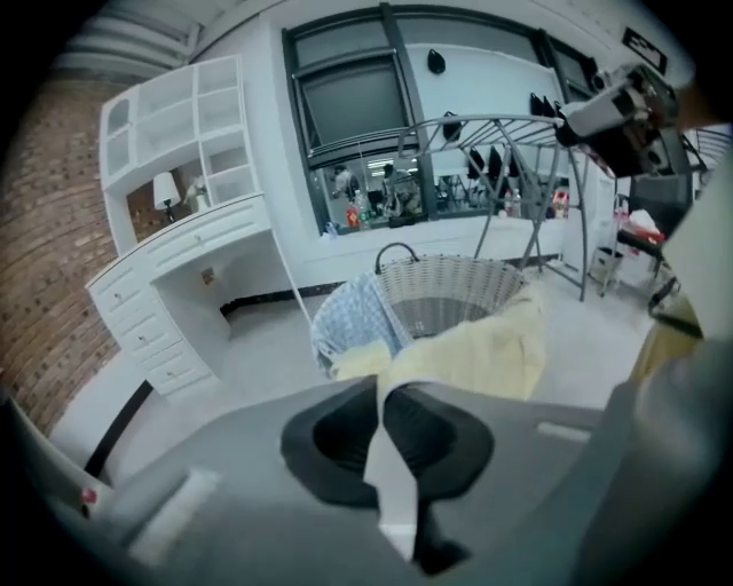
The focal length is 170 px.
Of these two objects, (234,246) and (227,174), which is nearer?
(227,174)

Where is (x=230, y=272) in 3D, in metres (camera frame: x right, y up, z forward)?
(-1.256, 0.130, 1.272)

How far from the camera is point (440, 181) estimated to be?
1.214 metres

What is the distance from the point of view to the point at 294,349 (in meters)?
0.815

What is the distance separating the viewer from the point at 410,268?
19.25 inches

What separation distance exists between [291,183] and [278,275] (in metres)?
0.685

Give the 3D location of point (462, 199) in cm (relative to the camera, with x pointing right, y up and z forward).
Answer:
(73.8, 73.4, 126.0)

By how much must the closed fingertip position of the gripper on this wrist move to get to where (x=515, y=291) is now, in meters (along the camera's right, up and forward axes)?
(0.300, 0.045, 0.203)

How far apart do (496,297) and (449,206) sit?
1198 millimetres

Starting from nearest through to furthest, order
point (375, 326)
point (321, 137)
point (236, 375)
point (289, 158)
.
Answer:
point (375, 326) → point (236, 375) → point (289, 158) → point (321, 137)

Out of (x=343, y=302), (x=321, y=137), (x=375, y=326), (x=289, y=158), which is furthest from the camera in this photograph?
(x=321, y=137)

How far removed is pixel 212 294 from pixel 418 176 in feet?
6.692

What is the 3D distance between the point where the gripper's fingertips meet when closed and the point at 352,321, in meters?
0.291

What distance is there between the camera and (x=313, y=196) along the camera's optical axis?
4.026 feet

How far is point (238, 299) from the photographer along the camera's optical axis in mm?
1393

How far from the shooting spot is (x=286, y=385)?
0.620 metres

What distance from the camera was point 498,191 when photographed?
0.809 m

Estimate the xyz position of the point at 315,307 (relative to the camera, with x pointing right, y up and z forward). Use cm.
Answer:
(-40.5, -13.8, 117.3)

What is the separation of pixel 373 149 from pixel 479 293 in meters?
1.248

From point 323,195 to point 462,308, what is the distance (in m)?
1.455

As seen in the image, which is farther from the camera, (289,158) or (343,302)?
(289,158)

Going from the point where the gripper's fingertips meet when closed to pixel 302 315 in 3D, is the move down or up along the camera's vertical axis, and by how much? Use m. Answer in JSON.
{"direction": "down", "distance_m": 0.132}

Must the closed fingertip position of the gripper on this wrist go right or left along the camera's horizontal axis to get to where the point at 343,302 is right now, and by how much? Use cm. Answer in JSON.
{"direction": "left", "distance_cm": 7.5}

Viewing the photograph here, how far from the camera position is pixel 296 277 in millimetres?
1263

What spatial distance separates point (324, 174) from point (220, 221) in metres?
1.128

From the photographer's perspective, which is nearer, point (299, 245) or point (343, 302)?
point (343, 302)

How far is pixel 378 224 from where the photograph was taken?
1.340m
